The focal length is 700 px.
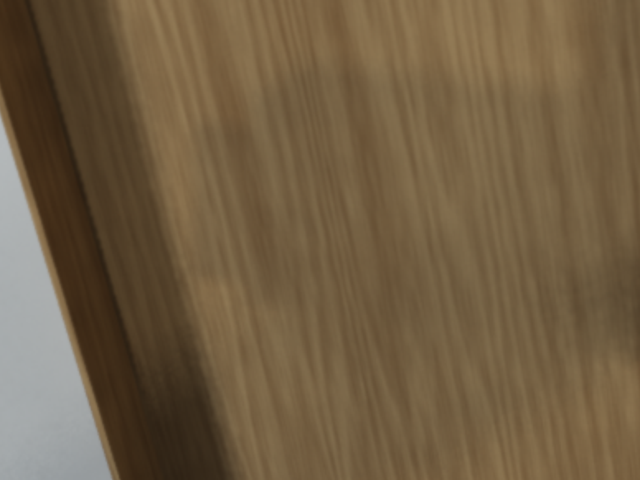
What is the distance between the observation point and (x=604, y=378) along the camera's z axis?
0.178 metres

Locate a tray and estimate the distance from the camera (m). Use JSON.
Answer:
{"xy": [418, 169], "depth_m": 0.169}

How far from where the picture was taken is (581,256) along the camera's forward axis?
16.9 cm

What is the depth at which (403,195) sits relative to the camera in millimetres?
172

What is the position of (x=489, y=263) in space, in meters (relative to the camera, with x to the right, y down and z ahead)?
(0.041, 0.005, 0.174)

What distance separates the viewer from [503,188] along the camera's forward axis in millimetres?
167

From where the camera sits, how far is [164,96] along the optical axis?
0.568ft

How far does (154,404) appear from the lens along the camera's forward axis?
20.3 cm

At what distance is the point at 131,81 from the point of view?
17.3 cm

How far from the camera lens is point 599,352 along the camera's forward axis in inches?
6.94
